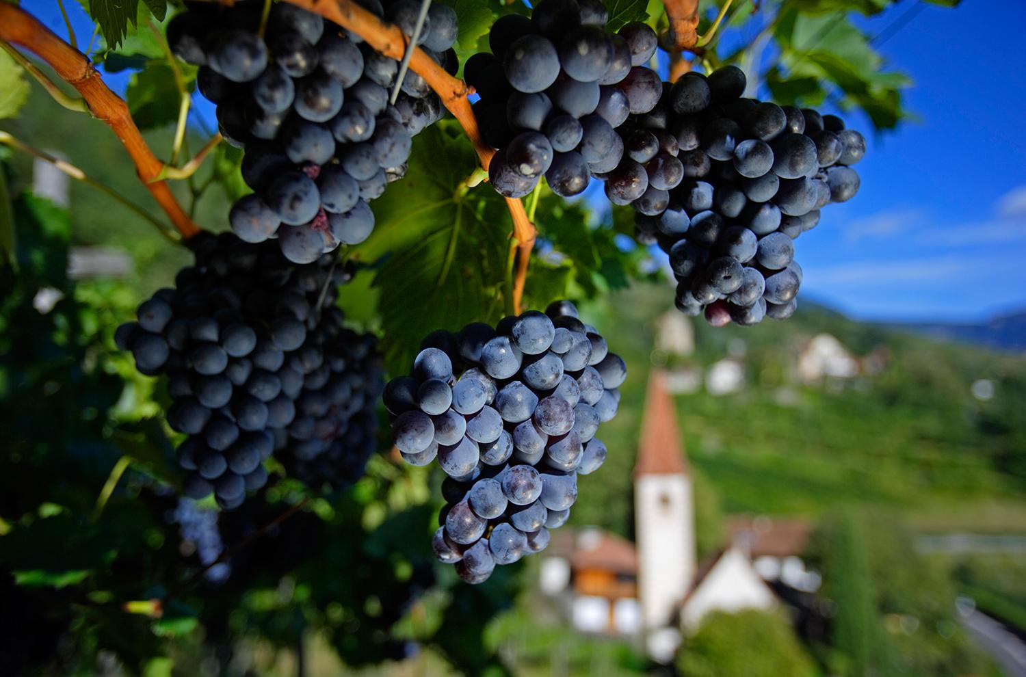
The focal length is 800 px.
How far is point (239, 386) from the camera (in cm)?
47.1
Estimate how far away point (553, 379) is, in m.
0.444
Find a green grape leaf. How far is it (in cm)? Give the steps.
Location: (437, 246)
Edges: (406, 371), (453, 125)
Apparent span = √((453 − 406)² + (371 − 125)²) = 250 px
Actual span ≈ 14.9 cm
Depth = focal length × actual span ÷ apparent span = 800 × 14.9 ÷ 250 = 47.7 cm
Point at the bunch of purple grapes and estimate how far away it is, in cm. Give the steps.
Location: (507, 428)
Edges: (457, 574), (554, 303)
Apparent span = √((554 − 457)² + (574 − 303)²) = 288 px
Actual span ≈ 16.0 cm
Depth = focal length × actual span ÷ apparent span = 800 × 16.0 ÷ 288 = 44.4 cm
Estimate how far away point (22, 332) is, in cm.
56.9
